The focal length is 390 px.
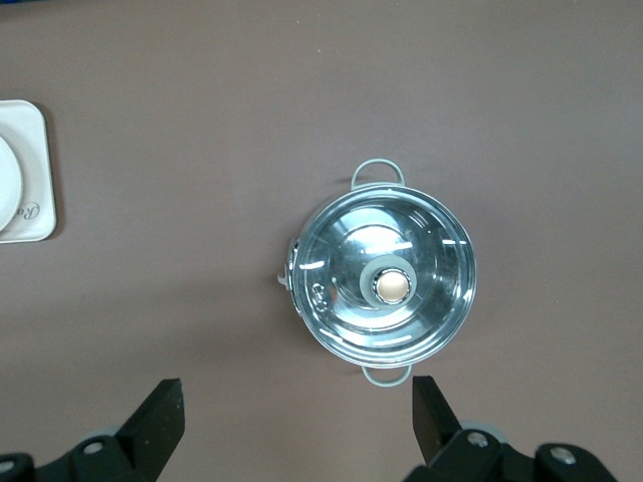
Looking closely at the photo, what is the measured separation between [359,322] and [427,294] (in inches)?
4.33

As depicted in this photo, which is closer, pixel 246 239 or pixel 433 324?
pixel 433 324

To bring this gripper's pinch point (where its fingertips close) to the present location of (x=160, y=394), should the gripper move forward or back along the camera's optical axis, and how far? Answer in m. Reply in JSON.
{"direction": "back", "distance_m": 0.029}

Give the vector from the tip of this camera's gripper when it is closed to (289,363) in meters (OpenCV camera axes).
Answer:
(-0.046, 0.141, 0.483)

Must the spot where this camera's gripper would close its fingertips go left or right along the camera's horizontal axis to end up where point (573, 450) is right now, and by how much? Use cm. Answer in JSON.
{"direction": "right", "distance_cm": 7.2}

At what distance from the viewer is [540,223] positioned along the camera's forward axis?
0.636m

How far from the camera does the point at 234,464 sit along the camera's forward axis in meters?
0.658

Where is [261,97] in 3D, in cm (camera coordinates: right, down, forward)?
(-9.9, -23.0, 61.6)

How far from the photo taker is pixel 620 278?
644 millimetres

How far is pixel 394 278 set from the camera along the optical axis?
0.459 meters

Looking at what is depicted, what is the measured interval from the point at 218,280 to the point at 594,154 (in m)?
0.648

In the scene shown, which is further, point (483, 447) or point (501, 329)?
point (501, 329)

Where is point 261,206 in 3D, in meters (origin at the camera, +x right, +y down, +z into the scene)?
(-0.101, -0.058, 0.628)

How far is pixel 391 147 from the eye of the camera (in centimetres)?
62.4

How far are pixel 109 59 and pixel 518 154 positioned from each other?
0.672m

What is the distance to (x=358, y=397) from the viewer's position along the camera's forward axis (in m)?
0.652

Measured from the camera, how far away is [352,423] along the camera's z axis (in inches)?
25.81

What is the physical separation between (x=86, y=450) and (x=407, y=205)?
478 millimetres

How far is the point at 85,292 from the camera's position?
0.633 metres

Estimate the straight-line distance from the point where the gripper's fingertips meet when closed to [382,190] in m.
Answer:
0.379

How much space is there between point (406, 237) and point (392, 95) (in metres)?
0.228

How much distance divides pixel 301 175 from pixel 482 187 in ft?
0.966

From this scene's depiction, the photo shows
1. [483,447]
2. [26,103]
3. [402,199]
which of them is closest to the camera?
[483,447]

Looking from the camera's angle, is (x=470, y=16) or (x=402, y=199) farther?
(x=470, y=16)

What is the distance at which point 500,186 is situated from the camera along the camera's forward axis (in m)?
0.631

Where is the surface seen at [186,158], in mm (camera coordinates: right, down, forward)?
(-221, -135, 621)

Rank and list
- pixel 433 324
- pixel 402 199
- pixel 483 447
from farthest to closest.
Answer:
pixel 433 324, pixel 402 199, pixel 483 447
